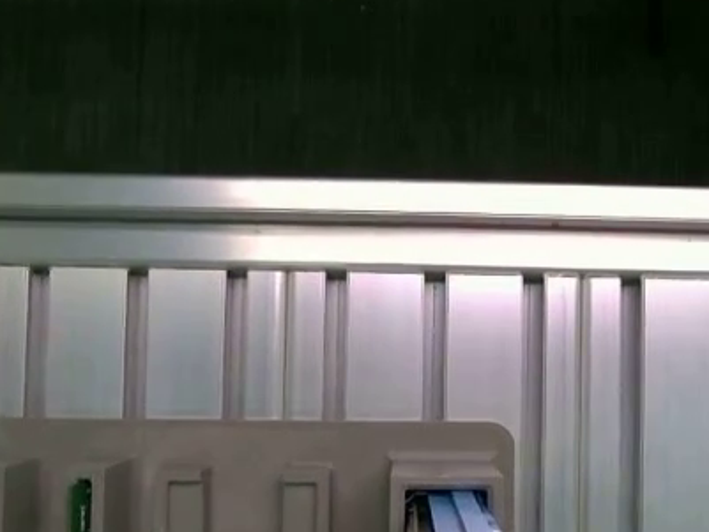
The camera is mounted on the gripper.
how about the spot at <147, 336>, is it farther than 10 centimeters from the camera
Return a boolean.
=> true
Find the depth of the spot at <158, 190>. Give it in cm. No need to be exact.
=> 29 centimeters.
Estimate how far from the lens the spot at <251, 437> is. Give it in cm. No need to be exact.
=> 27 centimeters.
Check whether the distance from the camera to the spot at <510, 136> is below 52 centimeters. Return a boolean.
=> false
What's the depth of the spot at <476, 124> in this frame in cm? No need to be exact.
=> The camera is 108 centimeters from the spot at <476, 124>.
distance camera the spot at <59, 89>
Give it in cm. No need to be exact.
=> 114 centimeters, roughly.
